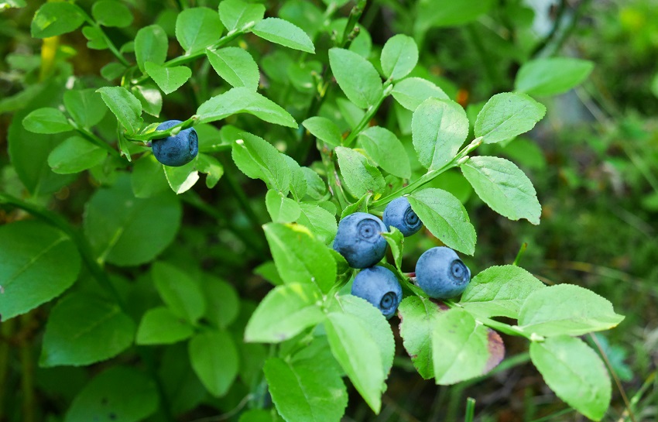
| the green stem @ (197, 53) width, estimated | 1 millimetre |
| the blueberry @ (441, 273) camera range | 129 millimetres |
